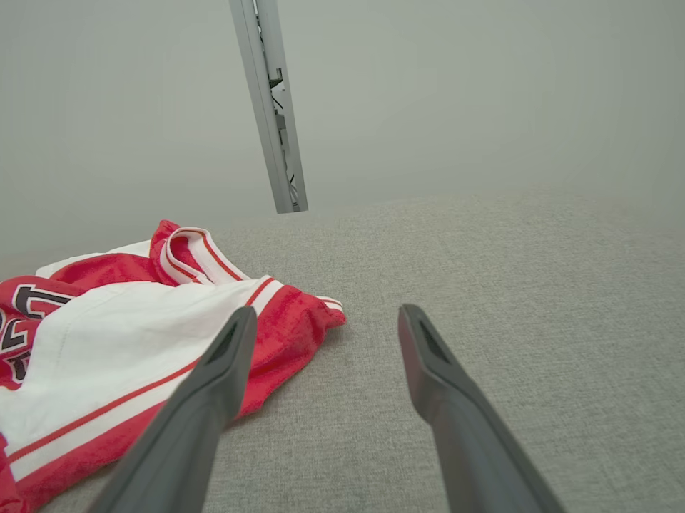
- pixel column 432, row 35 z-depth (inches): 21.9
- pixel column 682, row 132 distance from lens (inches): 25.1
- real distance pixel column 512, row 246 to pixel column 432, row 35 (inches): 16.6
